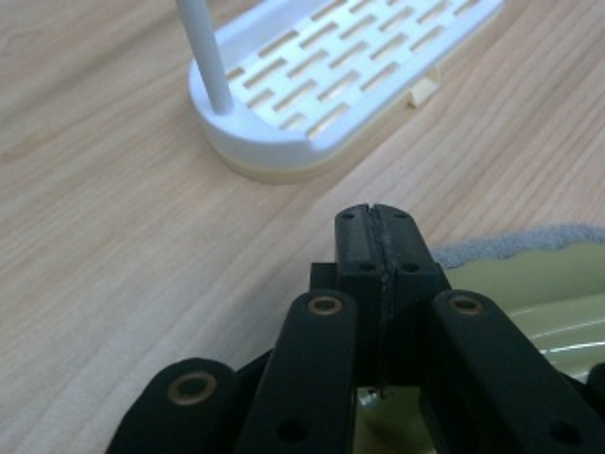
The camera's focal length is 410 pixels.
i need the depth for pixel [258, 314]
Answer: About 14.6 cm
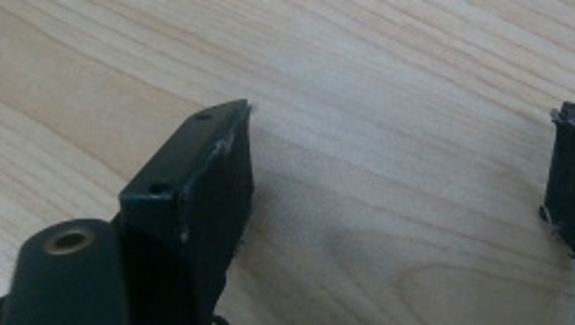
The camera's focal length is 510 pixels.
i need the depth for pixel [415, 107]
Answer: About 11.6 cm
